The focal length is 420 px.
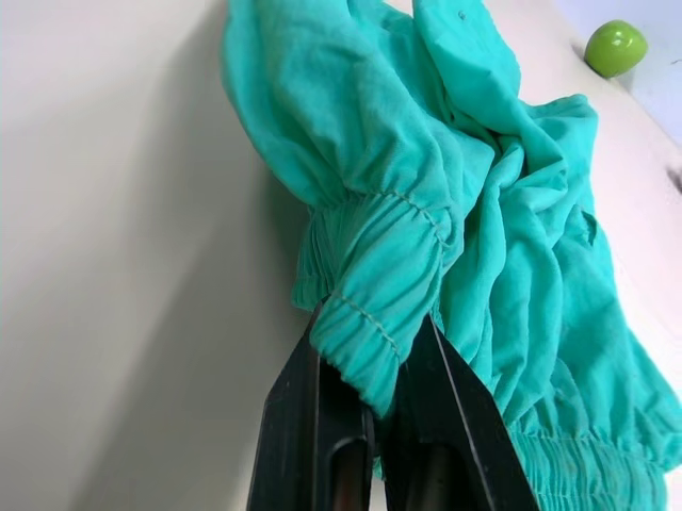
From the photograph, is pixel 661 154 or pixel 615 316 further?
pixel 661 154

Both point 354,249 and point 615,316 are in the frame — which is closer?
point 354,249

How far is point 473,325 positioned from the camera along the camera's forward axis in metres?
0.124

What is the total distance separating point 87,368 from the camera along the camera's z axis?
11.1 cm

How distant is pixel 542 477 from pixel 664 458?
7.6 cm

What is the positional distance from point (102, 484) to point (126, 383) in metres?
0.024

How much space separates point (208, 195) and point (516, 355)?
0.123 m

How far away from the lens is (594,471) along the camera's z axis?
0.141 meters

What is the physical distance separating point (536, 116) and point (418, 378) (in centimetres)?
21.6

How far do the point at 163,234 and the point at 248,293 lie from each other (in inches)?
1.36

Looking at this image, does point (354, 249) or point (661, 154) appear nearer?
point (354, 249)

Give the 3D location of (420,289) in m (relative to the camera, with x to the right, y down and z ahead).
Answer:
(0.012, 0.006, 0.064)

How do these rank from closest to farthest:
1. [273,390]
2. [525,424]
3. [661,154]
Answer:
1. [273,390]
2. [525,424]
3. [661,154]

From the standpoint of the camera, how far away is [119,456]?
0.104m

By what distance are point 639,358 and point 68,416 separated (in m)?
0.227

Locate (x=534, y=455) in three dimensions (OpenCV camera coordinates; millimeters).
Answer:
(63, 66, 136)

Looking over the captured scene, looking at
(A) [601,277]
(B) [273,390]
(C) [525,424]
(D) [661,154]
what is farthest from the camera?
(D) [661,154]

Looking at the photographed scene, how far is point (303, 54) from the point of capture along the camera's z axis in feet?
0.341

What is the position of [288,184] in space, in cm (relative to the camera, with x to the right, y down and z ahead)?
(-1.4, -1.8, 11.0)

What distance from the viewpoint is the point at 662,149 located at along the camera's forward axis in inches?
19.80

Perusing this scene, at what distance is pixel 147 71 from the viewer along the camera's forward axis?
177 millimetres

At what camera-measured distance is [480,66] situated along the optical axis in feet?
0.633

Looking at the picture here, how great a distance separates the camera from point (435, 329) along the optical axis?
0.218ft
